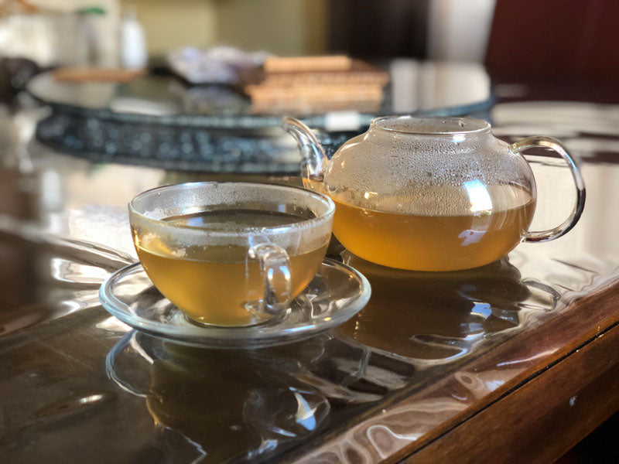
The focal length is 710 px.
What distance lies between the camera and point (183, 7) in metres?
3.81

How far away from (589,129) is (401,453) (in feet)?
3.14

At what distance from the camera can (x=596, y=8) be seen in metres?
1.78

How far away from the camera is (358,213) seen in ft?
1.39

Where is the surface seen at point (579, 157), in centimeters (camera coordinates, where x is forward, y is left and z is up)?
(88, -33, 9)

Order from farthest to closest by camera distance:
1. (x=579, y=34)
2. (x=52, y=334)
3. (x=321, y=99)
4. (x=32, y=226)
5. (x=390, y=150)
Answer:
1. (x=579, y=34)
2. (x=321, y=99)
3. (x=32, y=226)
4. (x=390, y=150)
5. (x=52, y=334)

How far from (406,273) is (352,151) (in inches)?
3.3

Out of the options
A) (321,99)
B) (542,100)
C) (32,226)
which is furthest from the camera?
(542,100)

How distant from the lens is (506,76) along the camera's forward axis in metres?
1.78

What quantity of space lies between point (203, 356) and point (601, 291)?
0.24 meters

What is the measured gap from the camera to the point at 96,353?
333 mm

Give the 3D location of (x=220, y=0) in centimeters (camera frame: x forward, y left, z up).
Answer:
(397, 50, 130)

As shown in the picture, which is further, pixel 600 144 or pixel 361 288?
pixel 600 144

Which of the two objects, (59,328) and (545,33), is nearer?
(59,328)

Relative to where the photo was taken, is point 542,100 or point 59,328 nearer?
point 59,328

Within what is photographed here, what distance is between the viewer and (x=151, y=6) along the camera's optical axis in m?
3.65

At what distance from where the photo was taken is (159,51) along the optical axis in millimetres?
3713

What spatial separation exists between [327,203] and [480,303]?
11cm

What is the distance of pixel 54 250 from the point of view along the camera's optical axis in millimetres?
504

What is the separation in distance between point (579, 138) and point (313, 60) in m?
0.51

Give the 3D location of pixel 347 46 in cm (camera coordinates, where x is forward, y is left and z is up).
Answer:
(355, -19, 93)

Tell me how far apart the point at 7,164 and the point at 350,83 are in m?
0.56

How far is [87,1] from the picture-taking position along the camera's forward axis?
9.81 feet
